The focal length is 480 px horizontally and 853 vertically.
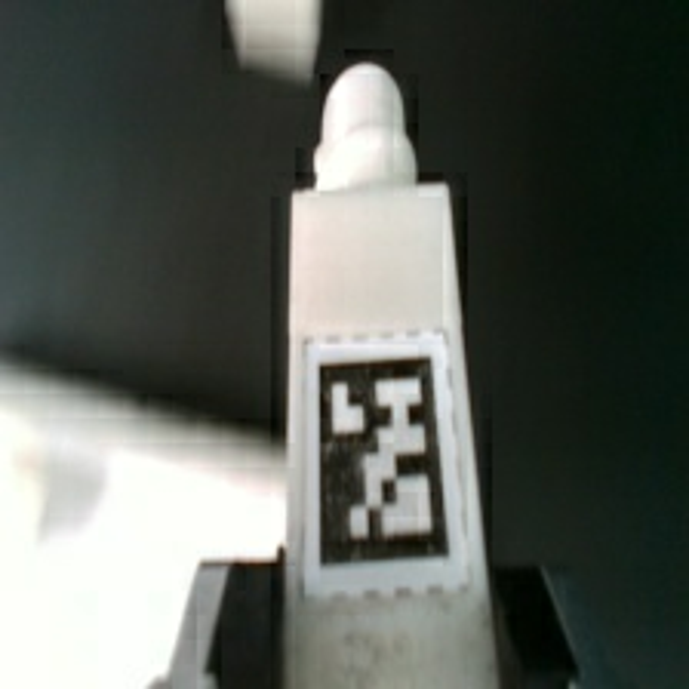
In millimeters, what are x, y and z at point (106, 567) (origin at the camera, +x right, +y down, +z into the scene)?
(-96, 51, 192)

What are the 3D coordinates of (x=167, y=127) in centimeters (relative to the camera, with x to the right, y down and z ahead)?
(-7.5, -4.9, 20.1)

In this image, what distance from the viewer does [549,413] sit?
0.208m

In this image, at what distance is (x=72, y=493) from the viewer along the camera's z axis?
19.3 centimetres

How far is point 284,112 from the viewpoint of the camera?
0.204 meters

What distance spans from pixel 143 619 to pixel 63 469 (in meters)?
0.047

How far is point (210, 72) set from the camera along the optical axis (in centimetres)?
20.3

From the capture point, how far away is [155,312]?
0.198m

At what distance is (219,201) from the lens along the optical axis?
0.659ft

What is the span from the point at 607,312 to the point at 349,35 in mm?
130

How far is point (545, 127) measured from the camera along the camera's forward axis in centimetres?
21.1

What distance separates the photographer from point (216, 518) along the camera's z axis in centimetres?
19.5

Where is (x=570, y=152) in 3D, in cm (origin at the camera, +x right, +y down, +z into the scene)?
(9.6, -4.6, 21.2)

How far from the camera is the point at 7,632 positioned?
0.192m

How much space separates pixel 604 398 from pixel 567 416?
17 mm

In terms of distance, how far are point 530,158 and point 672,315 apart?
7.5 centimetres

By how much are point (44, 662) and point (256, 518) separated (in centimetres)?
8.7

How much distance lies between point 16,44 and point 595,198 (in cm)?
24.6
